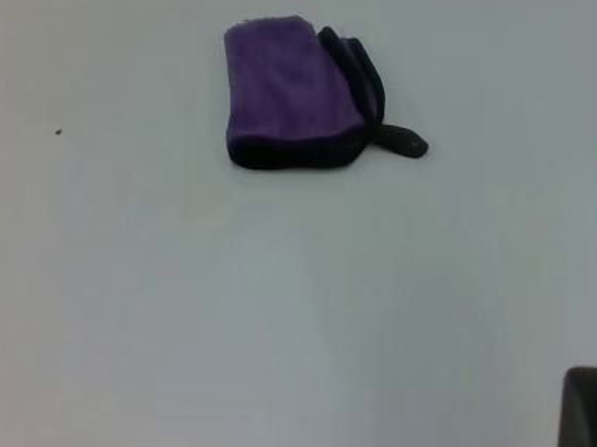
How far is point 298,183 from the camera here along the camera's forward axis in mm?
569

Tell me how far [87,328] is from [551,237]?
0.943ft

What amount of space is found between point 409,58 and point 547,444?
0.28 meters

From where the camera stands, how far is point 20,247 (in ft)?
1.81

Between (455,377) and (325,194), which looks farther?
(325,194)

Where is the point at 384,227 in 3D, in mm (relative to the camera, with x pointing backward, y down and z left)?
(-550, 3, -54)

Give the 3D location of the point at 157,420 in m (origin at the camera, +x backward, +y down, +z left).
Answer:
(-0.492, 0.108, 0.077)

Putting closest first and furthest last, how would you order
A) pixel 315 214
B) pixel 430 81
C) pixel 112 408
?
1. pixel 112 408
2. pixel 315 214
3. pixel 430 81

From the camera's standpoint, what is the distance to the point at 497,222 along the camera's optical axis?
0.55m

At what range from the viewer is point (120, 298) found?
53.1 cm

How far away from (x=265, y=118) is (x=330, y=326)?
14.9 cm

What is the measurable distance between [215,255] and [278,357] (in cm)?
7.9

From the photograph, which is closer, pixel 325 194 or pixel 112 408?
pixel 112 408

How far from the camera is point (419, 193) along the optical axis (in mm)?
562

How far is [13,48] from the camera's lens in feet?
2.08

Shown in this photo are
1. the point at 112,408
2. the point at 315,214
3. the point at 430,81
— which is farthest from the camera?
the point at 430,81

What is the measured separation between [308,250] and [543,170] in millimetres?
165

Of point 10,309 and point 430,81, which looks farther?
point 430,81

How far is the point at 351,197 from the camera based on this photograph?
0.56 m

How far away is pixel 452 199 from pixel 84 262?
0.23 meters

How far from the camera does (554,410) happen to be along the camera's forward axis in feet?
1.60

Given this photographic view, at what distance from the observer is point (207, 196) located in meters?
0.57

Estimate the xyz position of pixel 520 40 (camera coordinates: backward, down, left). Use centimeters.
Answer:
(-62.8, -13.3, -16.1)
